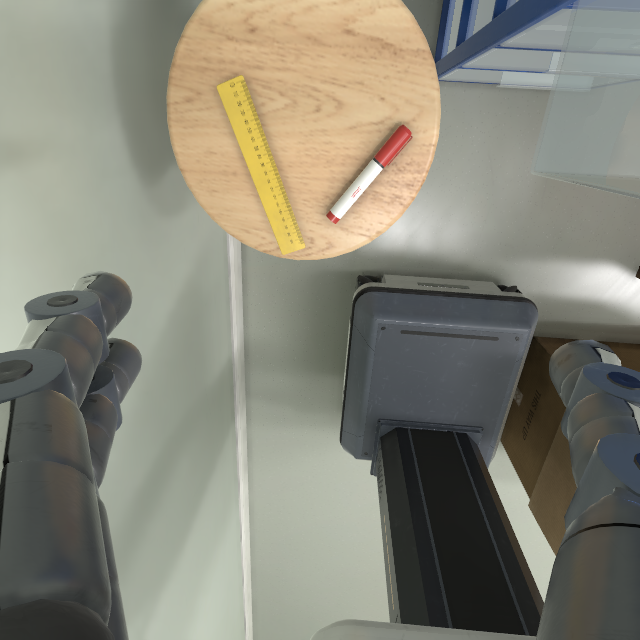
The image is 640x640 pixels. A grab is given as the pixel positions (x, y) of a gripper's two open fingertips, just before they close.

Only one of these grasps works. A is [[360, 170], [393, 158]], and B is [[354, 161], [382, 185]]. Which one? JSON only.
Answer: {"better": "B", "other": "too_narrow"}

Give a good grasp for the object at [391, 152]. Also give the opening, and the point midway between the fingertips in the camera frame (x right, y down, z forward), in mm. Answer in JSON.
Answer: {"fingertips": [[354, 165], [377, 186]], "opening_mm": 38, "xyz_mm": [57, -176, 491]}

